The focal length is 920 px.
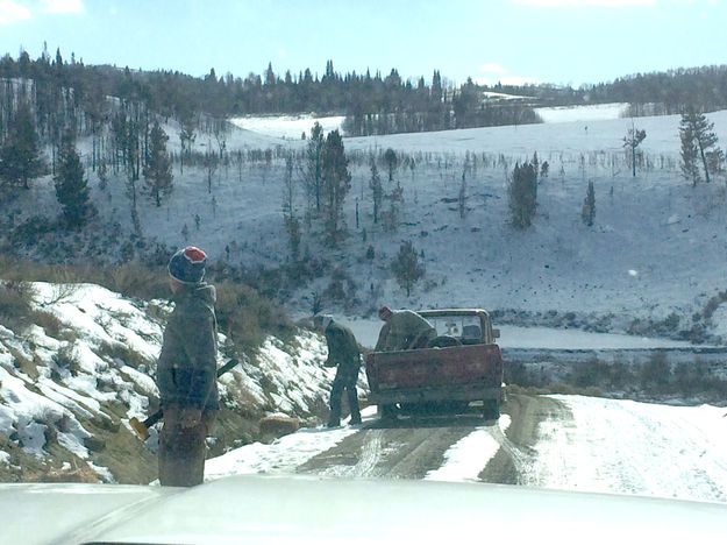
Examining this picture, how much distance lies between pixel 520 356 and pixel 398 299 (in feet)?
75.8

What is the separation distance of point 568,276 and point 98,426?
2277 inches

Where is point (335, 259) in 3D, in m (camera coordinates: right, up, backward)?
(-2.06, 0.99, -68.19)

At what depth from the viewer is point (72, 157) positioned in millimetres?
65688

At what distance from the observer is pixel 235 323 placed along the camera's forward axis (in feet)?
60.7

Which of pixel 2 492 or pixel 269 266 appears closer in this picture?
pixel 2 492

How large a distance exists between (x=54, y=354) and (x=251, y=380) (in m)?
5.10

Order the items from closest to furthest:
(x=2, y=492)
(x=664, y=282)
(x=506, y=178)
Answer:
(x=2, y=492) → (x=664, y=282) → (x=506, y=178)

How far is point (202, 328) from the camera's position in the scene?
6.71m

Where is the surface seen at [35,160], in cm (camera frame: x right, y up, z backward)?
(-2613, 894, -7350)

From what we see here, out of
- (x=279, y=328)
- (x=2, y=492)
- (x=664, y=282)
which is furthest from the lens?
(x=664, y=282)

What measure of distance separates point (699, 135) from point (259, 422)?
6799cm

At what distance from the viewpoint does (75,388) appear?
37.9 ft

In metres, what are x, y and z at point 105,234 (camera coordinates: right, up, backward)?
(-19.47, 2.85, -69.56)

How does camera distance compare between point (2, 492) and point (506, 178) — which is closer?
point (2, 492)

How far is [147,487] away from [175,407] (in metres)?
2.67

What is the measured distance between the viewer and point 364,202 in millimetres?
76438

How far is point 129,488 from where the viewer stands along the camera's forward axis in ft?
13.3

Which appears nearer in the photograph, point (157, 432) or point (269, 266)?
point (157, 432)

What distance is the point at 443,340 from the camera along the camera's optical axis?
53.1 feet

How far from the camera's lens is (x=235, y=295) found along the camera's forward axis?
67.8ft

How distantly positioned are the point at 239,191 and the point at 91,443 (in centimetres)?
6967

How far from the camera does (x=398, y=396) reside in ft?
50.4
